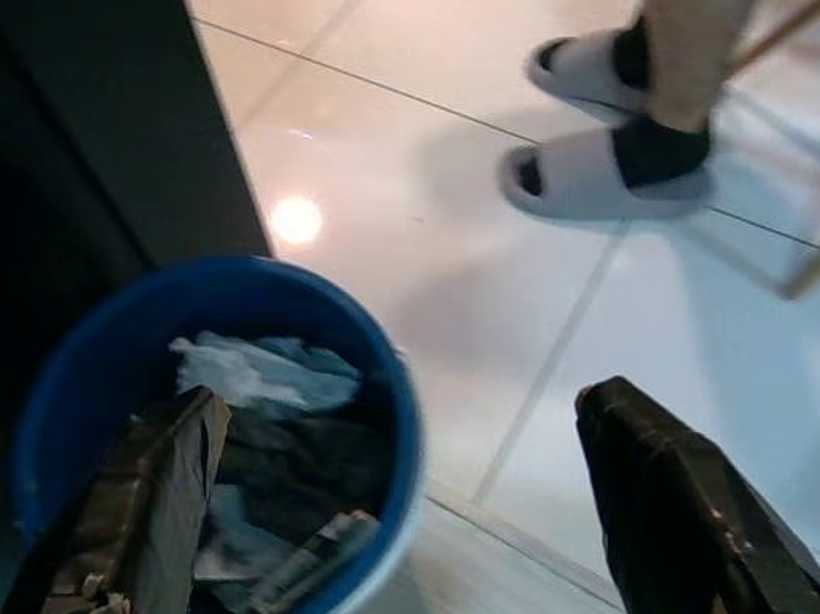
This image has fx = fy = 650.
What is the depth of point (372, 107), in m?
0.924
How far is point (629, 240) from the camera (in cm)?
78.7
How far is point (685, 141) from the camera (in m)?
0.739
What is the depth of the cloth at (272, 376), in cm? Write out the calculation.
Physical size ~ 15.5 cm
Edges: (179, 370), (359, 383)
Apparent size = sqrt((359 - 179)**2 + (383 - 370)**2) = 180 px
Distance from the camera = focal length * physical size / apparent size = 650 * 15.5 / 180 = 56.0 cm
